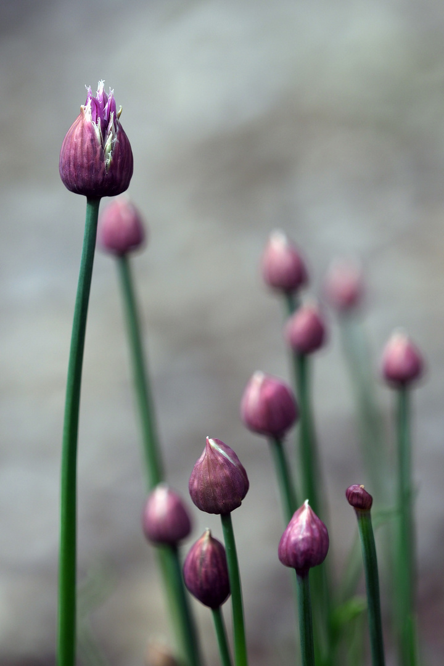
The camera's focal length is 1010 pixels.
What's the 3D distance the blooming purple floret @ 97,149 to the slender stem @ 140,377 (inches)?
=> Around 3.9 inches
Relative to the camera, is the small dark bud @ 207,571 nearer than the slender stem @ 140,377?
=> Yes
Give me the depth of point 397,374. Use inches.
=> Around 10.5 inches
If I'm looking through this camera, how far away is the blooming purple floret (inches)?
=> Around 7.1 inches
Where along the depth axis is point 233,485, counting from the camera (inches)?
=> Around 7.3 inches
